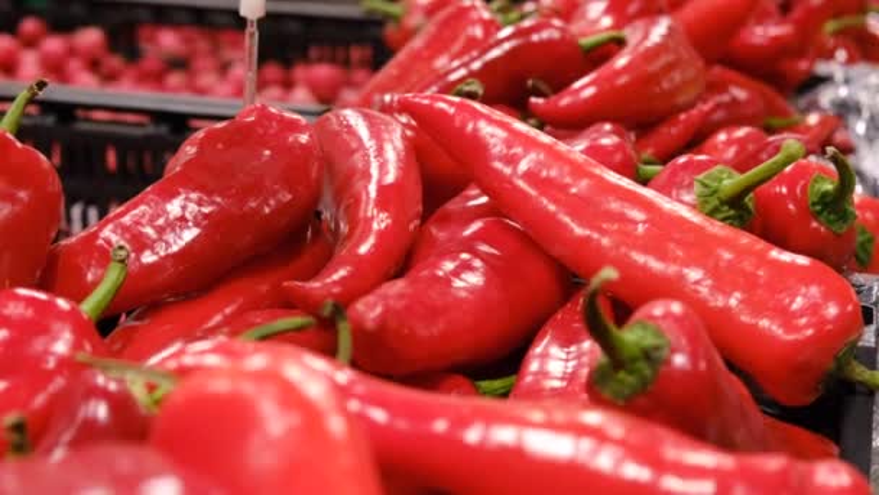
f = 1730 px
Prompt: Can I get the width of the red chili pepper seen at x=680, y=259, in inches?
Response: 1.6 in

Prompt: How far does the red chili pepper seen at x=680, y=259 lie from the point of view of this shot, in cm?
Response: 62.7 cm

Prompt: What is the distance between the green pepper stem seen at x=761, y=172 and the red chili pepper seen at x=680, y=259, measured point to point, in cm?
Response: 5.5 cm

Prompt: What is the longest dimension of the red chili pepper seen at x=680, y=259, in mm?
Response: 200 mm

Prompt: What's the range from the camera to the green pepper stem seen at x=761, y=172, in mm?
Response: 654 mm

